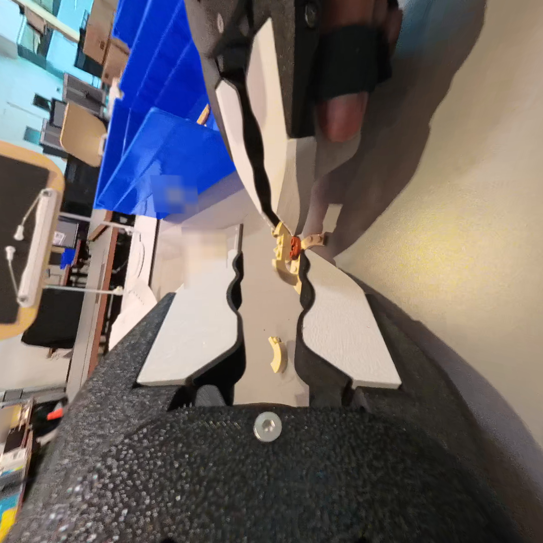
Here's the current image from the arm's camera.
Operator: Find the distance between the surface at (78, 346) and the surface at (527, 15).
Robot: 233.0 cm.
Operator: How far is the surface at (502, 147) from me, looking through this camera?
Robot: 10.7 cm.
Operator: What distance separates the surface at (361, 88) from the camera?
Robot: 10.2 cm.
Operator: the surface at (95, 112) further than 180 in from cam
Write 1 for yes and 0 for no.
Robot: 0
